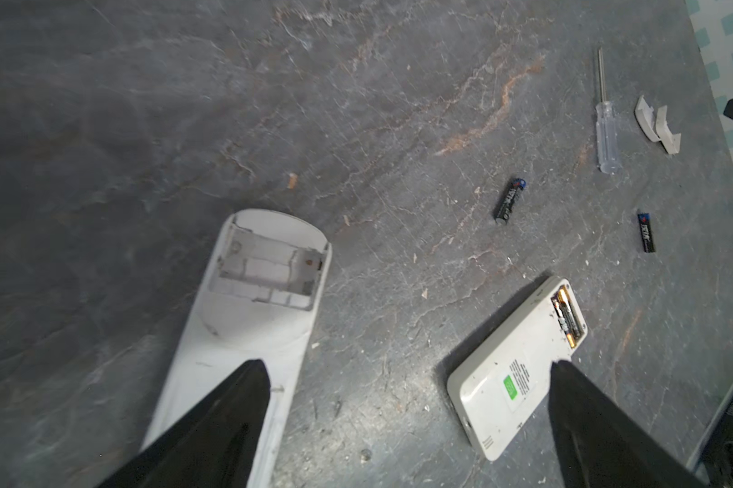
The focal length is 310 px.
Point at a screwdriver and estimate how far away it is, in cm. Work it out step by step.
Location: (607, 134)
Endpoints: (598, 68), (610, 174)
Size in the image = √((610 - 598)² + (174 - 68)²) = 107 px
True size ≈ 12.0 cm
Distance = focal length · true size / size in the image = 310 · 12.0 / 107 = 34.8 cm
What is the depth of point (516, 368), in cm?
21.8
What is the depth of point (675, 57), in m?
0.476
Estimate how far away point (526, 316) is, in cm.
23.1
